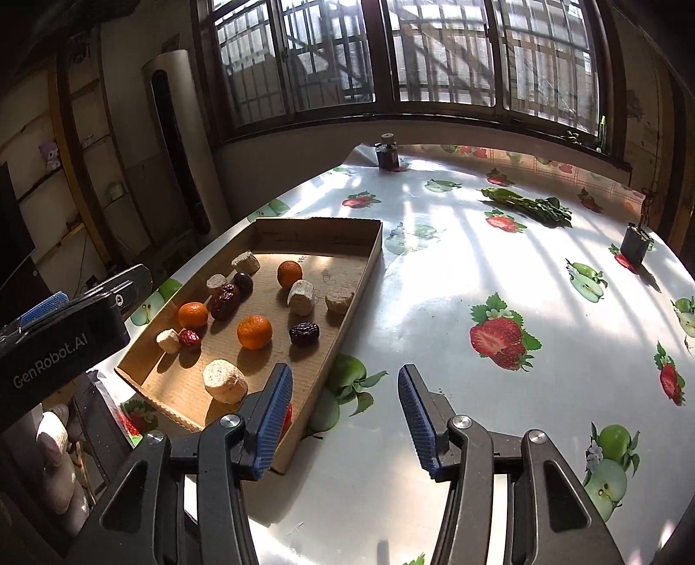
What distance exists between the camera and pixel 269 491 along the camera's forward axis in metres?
0.15

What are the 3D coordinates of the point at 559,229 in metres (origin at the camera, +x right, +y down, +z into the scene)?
(0.386, -0.126, 0.347)

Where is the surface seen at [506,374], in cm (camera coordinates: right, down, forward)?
(13.7, 6.3, 18.7)

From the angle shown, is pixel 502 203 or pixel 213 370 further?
pixel 502 203

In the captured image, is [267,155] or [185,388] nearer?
[185,388]

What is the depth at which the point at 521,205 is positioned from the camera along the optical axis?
0.40m

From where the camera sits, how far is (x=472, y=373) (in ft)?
0.64

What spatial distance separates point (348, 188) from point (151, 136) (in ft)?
5.80

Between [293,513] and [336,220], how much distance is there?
330 mm

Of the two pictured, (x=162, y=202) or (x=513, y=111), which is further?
(x=162, y=202)

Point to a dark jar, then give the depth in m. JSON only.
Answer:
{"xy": [387, 152], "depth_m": 0.616}

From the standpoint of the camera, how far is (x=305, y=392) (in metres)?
0.20

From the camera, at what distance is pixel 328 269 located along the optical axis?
32.1 centimetres

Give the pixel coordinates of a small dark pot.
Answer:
(635, 239)

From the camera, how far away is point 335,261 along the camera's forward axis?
0.33 m

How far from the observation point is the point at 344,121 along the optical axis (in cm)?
122.6

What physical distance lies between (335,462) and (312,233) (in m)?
0.30

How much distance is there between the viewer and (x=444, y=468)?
62 millimetres

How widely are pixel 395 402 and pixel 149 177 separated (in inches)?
81.51
